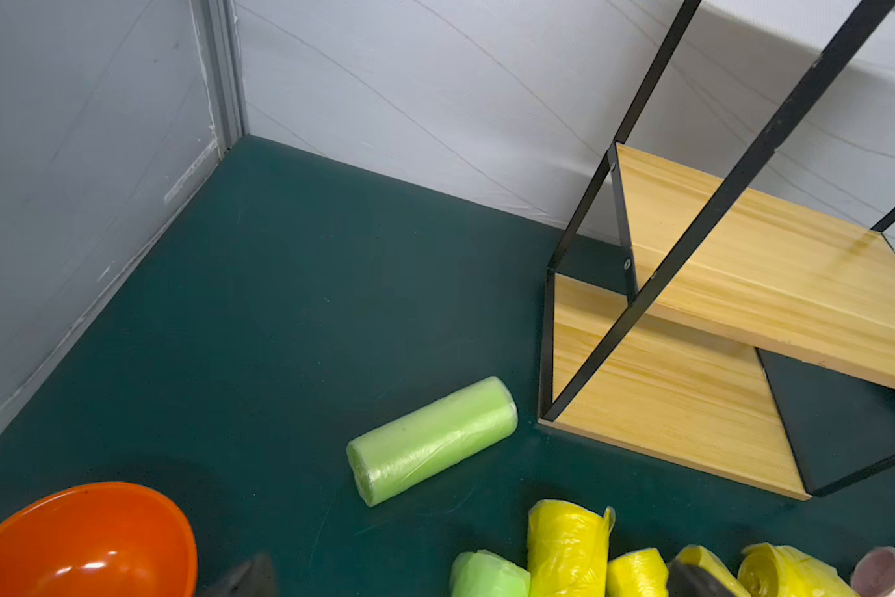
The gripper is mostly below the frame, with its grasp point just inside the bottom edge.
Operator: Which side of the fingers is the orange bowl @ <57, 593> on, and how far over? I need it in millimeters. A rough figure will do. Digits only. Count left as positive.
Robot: +234
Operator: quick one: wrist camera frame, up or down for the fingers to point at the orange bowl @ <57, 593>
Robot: down
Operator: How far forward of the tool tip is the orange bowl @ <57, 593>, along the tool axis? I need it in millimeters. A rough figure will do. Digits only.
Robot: 98
